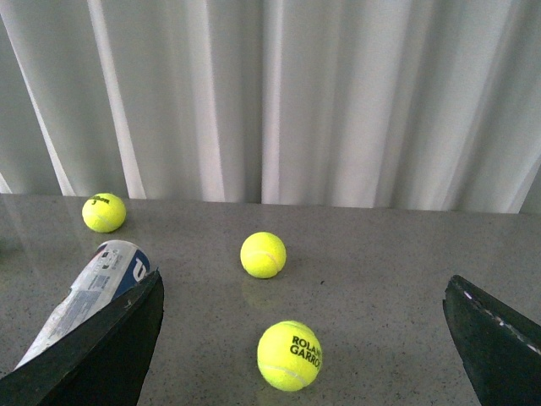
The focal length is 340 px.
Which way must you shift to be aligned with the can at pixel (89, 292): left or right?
left

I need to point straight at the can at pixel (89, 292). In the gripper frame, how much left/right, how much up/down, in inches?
left 8.4; down 8.0

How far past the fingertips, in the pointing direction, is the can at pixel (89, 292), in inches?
8.0

